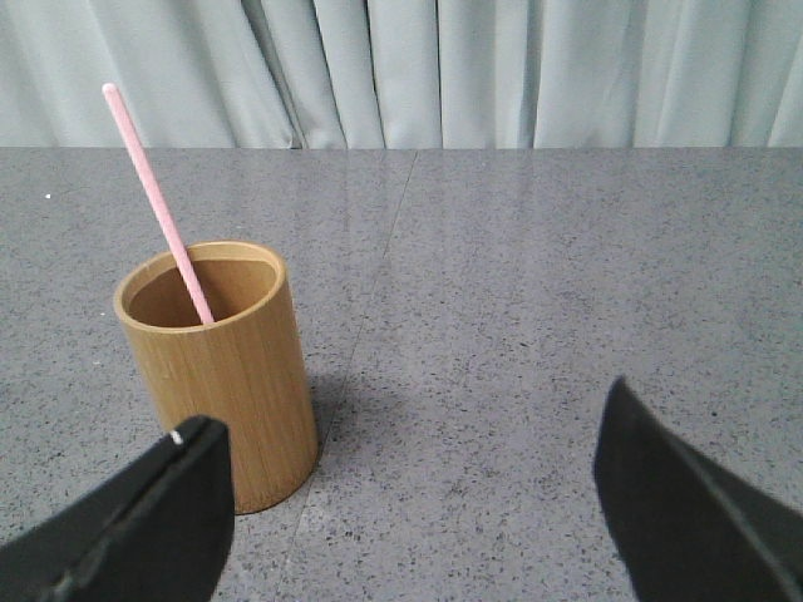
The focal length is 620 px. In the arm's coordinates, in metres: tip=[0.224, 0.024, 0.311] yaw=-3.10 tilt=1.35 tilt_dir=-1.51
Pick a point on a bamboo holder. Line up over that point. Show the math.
Bamboo holder: at (226, 370)
Where the gripper would land: below the picture
Error right in the picture ~ -0.094 m
Error up in the picture ~ 0.140 m
Picture right, in the arm's axes = (cos(yaw), sin(yaw)) = (cos(-3.10), sin(-3.10)) = (-0.999, -0.042)
Picture up, in the arm's axes = (-sin(yaw), cos(yaw)) = (0.042, -0.999)
Move = error right * picture right + error up * picture up = -0.094 * (-0.999, -0.042) + 0.140 * (0.042, -0.999) = (0.100, -0.136) m
Target = tip + move = (0.224, 0.024) + (0.100, -0.136) = (0.324, -0.112) m
Distance to move = sqrt(0.100**2 + (-0.136)**2) = 0.169 m
Lined up before moving (within 0.02 m)? 0.169 >= 0.02, so no
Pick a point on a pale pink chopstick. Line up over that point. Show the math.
Pale pink chopstick: at (161, 207)
Where the gripper would land: below the picture
Error right in the picture ~ -0.131 m
Error up in the picture ~ 0.211 m
Picture right, in the arm's axes = (cos(yaw), sin(yaw)) = (cos(-3.10), sin(-3.10)) = (-0.999, -0.042)
Picture up, in the arm's axes = (-sin(yaw), cos(yaw)) = (0.042, -0.999)
Move = error right * picture right + error up * picture up = -0.131 * (-0.999, -0.042) + 0.211 * (0.042, -0.999) = (0.140, -0.205) m
Target = tip + move = (0.224, 0.024) + (0.140, -0.205) = (0.364, -0.181) m
Distance to move = sqrt(0.140**2 + (-0.205)**2) = 0.248 m
Lined up before moving (within 0.02 m)? 0.248 >= 0.02, so no
